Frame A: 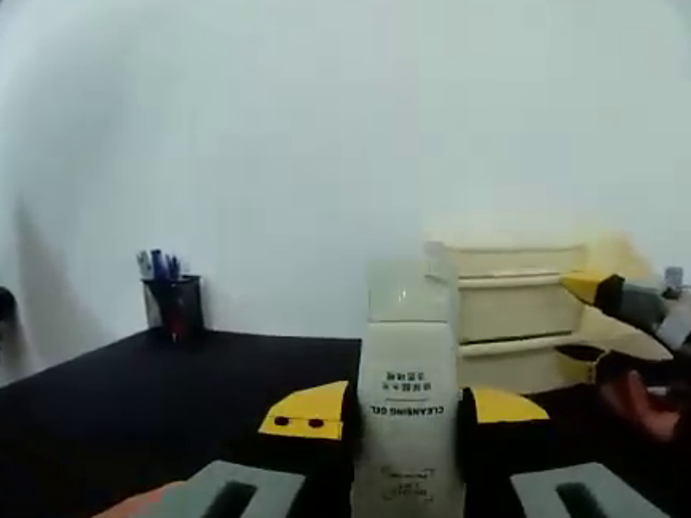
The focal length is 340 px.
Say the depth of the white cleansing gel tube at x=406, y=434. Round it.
Relative to the camera, the white cleansing gel tube at x=406, y=434 sits at a depth of 10cm.

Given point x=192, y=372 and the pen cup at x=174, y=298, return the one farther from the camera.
In this photo, of point x=192, y=372 and the pen cup at x=174, y=298, the more distant one is the pen cup at x=174, y=298.

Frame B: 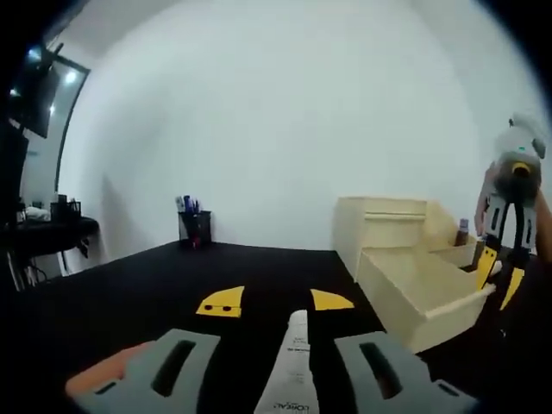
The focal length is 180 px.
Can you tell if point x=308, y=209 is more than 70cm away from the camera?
No.

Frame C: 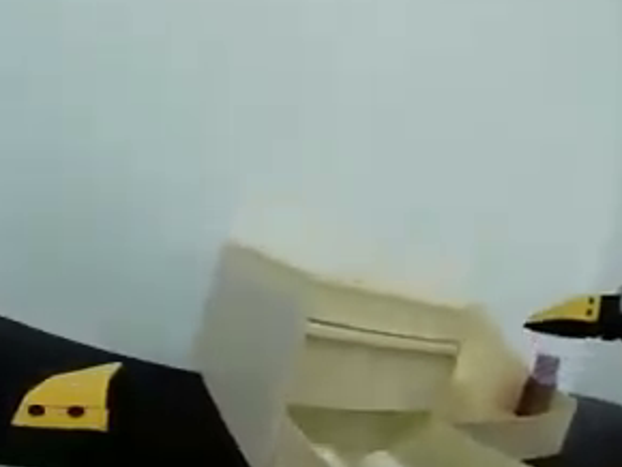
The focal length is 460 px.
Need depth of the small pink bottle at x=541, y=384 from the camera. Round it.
The estimated depth of the small pink bottle at x=541, y=384 from the camera is 42cm.

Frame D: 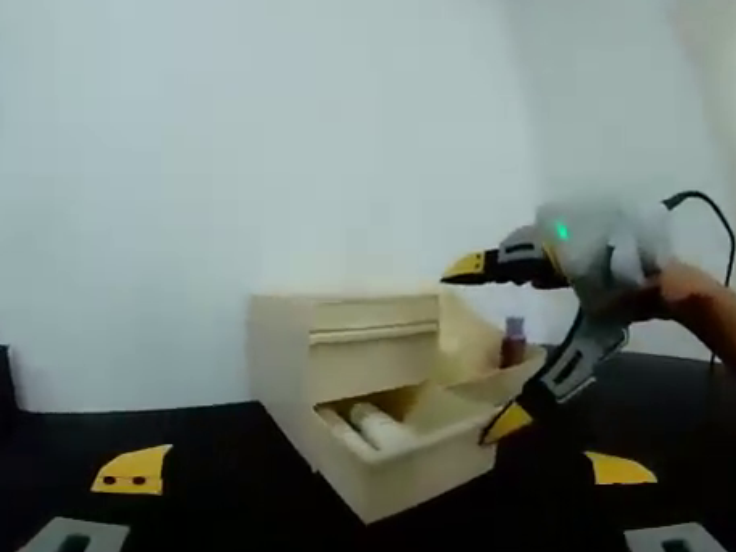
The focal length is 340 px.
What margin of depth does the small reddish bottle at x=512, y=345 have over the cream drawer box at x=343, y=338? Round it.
With the cream drawer box at x=343, y=338 set to zero depth, the small reddish bottle at x=512, y=345 sits at 16cm.

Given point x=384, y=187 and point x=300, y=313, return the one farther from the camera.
Comparing point x=300, y=313 and point x=384, y=187, the more distant object is point x=384, y=187.

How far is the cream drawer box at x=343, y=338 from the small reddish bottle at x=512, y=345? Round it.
The real-world distance between the cream drawer box at x=343, y=338 and the small reddish bottle at x=512, y=345 is approximately 27cm.

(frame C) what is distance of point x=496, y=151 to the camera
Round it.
From the lens, point x=496, y=151 is about 60cm away.

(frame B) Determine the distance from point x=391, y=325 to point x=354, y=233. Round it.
Point x=391, y=325 and point x=354, y=233 are 19cm apart.

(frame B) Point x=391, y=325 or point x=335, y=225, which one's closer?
Checking point x=335, y=225 against point x=391, y=325, the one with less depth is point x=391, y=325.

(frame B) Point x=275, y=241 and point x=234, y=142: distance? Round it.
In the real scene, point x=275, y=241 and point x=234, y=142 are separated by 31cm, point to point.

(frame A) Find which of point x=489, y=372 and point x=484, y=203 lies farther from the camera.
In terms of distance to the camera, between point x=489, y=372 and point x=484, y=203 the larger belongs to point x=484, y=203.

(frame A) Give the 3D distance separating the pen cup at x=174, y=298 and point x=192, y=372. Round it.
The straight-line distance between the pen cup at x=174, y=298 and point x=192, y=372 is 14cm.

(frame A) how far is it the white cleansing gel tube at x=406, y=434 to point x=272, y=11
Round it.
The estimated distance from point x=272, y=11 to the white cleansing gel tube at x=406, y=434 is 65cm.

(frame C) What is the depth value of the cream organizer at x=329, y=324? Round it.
Along the camera's viewing axis, the cream organizer at x=329, y=324 is 28cm out.

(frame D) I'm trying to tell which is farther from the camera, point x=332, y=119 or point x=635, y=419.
Of point x=332, y=119 and point x=635, y=419, the one farther from the camera is point x=332, y=119.

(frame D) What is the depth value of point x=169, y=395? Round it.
Seen from the camera, point x=169, y=395 lies at a depth of 38cm.

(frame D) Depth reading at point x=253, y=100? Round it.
Relative to the camera, point x=253, y=100 sits at a depth of 44cm.

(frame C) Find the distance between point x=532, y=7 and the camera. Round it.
Point x=532, y=7 appears at a camera distance of 62cm.

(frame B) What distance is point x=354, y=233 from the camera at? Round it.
The camera sees point x=354, y=233 at a depth of 31cm.

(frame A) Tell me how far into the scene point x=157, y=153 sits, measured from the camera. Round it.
Seen from the camera, point x=157, y=153 lies at a depth of 53cm.

